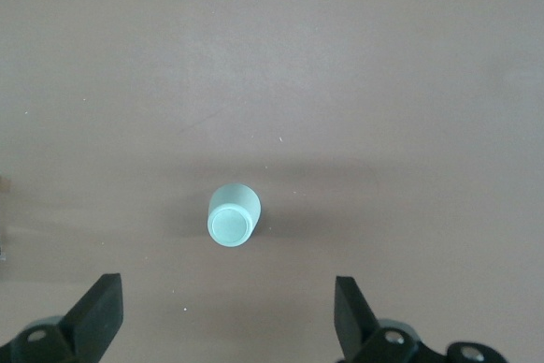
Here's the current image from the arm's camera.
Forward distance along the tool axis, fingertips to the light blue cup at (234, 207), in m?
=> 0.284
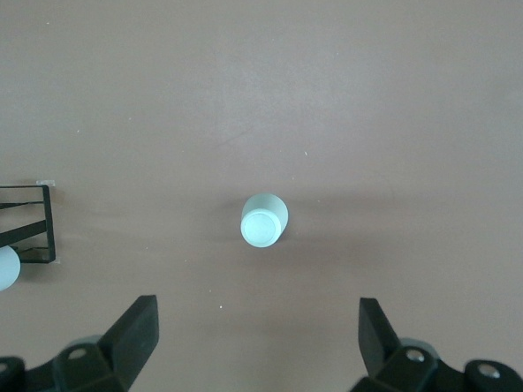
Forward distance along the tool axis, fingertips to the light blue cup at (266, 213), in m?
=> 0.315
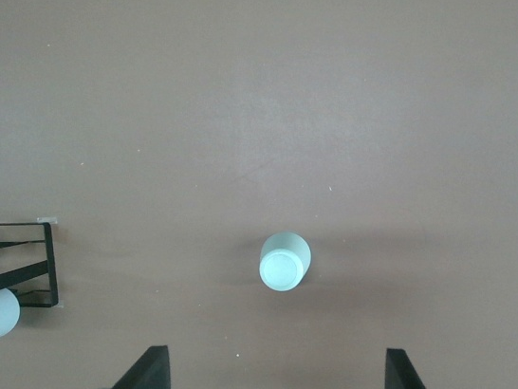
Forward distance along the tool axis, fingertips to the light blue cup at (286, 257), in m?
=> 0.307
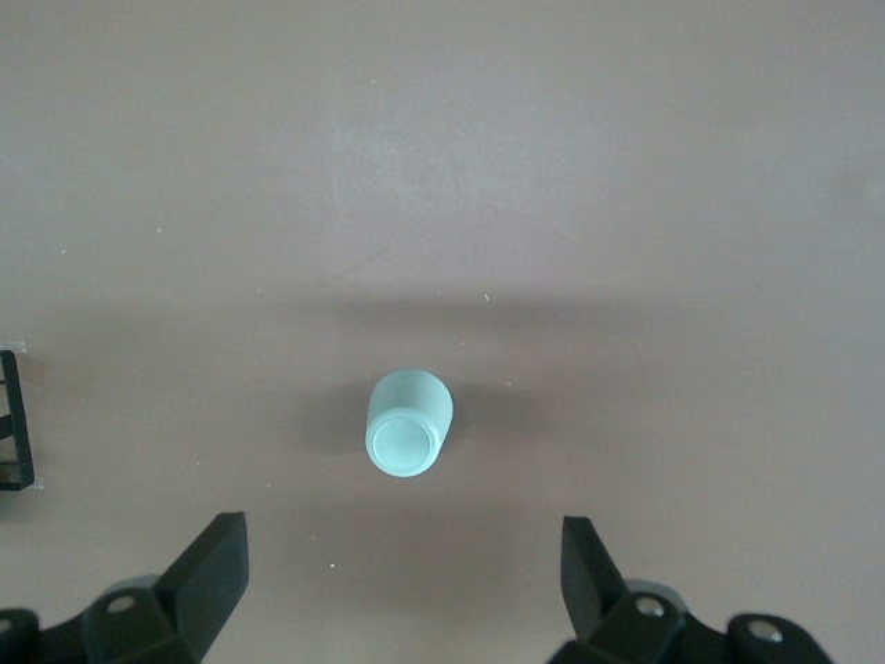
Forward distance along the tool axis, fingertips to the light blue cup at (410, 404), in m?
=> 0.249
